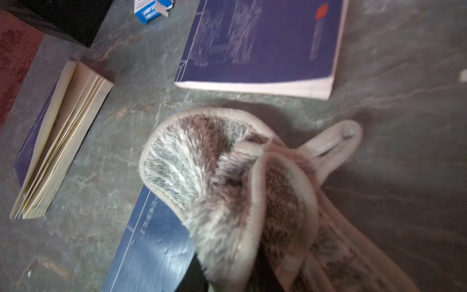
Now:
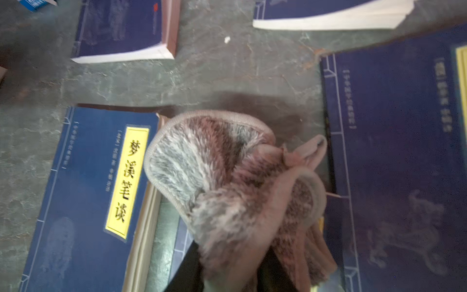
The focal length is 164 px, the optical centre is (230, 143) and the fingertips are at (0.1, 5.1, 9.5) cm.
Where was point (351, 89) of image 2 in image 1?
out of view
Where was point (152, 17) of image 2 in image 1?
[312, 31]
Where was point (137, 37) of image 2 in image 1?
[275, 63]
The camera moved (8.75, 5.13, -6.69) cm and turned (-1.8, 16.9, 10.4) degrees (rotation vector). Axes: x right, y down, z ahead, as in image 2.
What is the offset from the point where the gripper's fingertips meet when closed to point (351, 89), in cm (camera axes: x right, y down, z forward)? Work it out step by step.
Match in image 1: out of view, so can't triangulate
Estimated depth ~ 14.1 cm
Right of the camera ~ 10.4 cm
Down from the camera ~ -4.4 cm
Offset = (right, down, depth) - fingertips = (10.4, -4.4, 14.1) - (0.1, 5.1, 9.5) = (10.3, -9.5, 4.6) cm
Between the fingers? no
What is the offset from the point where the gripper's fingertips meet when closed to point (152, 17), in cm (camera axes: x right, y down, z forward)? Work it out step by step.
Match in image 1: (312, 31)
Lens distortion: small
Corrected for the turn = (312, 31) rotated by (1.8, -16.9, -10.4) degrees = (239, 24)
Parallax in x = 239 - 152 = 87 px
Pixels from centre = 239 - 230 = 9 px
Depth = (focal length * move right - pixels from centre * move ahead) / parallax = (164 * 8.75 - 9 * (-6.69)) / 87 = (1435 - (-60.21)) / 87 = 1495.21 / 87 = 17.2 cm
Right of the camera ~ -8.2 cm
Down from the camera ~ -12.3 cm
Offset = (right, down, depth) - fingertips = (-8.2, -12.3, 17.2) - (0.1, 5.1, 9.5) = (-8.3, -17.4, 7.7) cm
Between the fingers? no
